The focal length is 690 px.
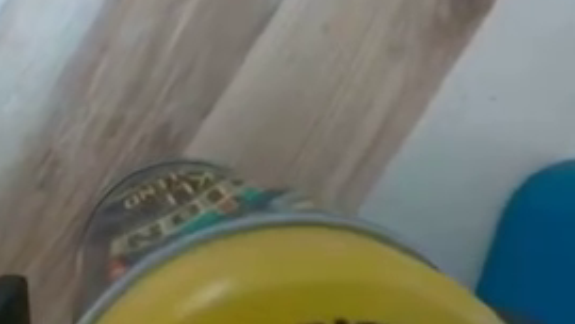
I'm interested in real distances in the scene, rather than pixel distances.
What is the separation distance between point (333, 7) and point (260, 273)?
4.73 inches

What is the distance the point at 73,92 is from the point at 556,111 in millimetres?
120

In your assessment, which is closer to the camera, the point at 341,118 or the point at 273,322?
the point at 273,322

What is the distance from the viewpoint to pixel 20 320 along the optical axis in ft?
0.305

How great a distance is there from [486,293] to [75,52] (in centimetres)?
11.5

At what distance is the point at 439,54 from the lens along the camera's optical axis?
0.179 meters

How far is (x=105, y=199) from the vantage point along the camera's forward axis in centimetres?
15.6

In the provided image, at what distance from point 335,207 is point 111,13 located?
71mm

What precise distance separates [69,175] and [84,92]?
20 millimetres

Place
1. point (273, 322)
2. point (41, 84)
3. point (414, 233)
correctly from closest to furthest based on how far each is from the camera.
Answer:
point (273, 322) < point (41, 84) < point (414, 233)

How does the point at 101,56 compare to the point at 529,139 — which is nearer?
the point at 101,56

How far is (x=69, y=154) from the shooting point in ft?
0.514

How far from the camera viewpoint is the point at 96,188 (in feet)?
0.521

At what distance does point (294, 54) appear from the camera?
169mm

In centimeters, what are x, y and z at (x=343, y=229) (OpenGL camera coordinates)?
(0.5, -0.7, -6.8)

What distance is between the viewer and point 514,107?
0.608ft

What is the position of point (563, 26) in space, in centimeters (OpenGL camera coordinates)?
(6.7, 3.3, -18.7)

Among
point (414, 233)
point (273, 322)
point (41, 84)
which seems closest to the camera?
point (273, 322)

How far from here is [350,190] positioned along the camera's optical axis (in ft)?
0.576

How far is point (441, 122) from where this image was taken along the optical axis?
181 millimetres

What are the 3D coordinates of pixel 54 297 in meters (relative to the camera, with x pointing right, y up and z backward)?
(-0.056, -0.032, -0.158)

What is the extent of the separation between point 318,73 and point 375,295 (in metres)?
0.114
